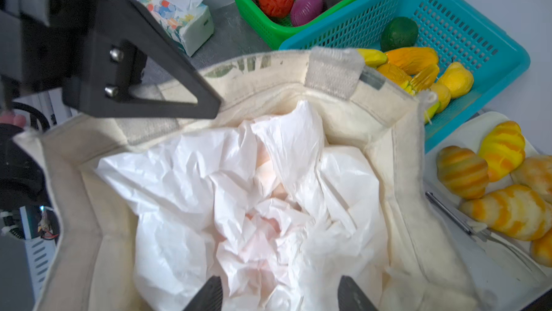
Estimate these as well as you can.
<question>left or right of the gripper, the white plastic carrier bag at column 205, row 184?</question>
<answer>left</answer>
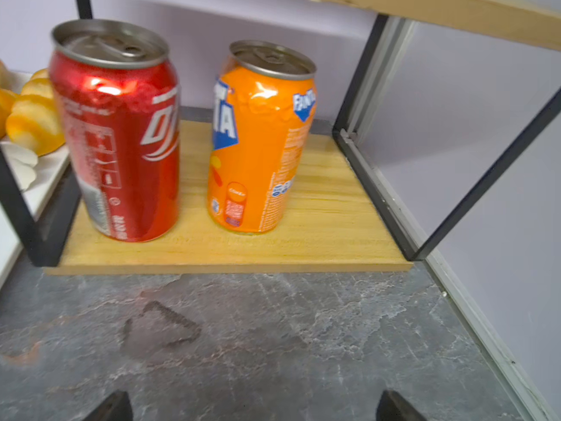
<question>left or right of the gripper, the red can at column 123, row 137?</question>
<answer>left</answer>
